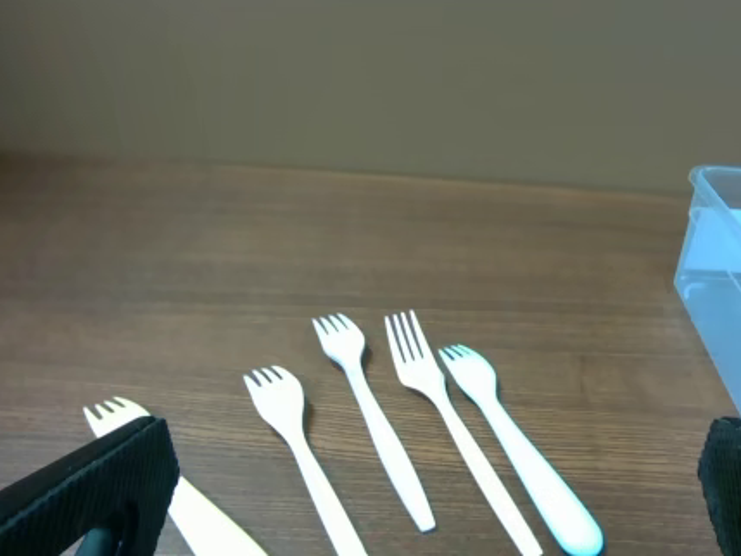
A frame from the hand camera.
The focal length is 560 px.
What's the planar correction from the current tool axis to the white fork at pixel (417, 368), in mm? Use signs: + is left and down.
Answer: (+16, +152)
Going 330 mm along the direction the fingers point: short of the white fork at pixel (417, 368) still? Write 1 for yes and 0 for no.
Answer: 0
